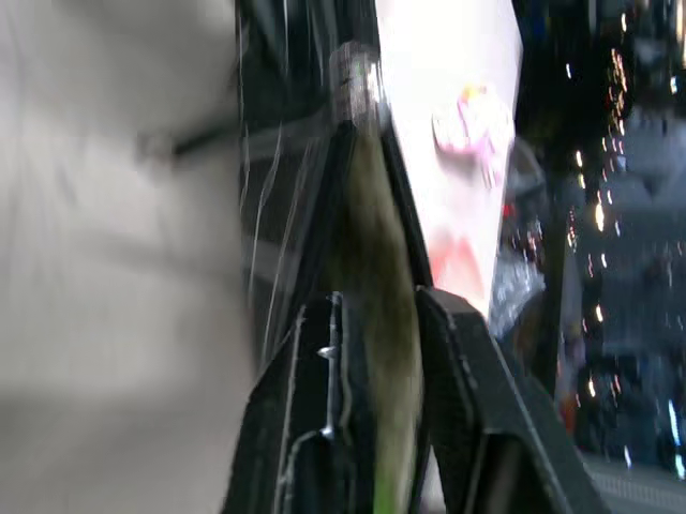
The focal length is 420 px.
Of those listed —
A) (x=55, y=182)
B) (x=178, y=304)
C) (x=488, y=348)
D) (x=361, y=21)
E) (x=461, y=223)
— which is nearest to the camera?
(x=488, y=348)

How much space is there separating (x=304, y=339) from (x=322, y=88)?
66 mm

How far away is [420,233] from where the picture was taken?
4.38 inches

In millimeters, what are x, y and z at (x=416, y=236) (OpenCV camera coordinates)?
(20, -6, 108)

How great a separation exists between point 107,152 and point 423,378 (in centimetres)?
13.3

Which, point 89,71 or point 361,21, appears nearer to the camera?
point 361,21

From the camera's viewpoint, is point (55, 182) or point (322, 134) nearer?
point (322, 134)

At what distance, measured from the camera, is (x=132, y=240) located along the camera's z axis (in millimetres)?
157

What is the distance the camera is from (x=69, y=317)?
0.446ft

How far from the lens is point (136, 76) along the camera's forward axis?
15.8cm

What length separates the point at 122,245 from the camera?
0.153 m

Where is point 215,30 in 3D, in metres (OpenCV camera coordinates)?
(-0.055, -0.102, 0.187)

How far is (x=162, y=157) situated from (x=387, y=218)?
0.352 ft

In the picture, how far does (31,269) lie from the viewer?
128 mm

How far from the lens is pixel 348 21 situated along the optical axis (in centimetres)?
9.9

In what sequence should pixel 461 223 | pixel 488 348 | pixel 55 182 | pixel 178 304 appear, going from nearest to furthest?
pixel 488 348 → pixel 55 182 → pixel 178 304 → pixel 461 223

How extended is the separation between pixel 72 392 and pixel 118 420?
20 mm

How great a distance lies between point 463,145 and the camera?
38.2 cm

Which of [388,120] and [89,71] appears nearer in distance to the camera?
[388,120]

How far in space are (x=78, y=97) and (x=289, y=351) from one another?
0.128 meters

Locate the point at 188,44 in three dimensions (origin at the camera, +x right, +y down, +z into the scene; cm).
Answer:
(-6.3, -9.0, 17.6)

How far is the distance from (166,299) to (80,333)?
3.5 cm

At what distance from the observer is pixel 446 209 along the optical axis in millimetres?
422
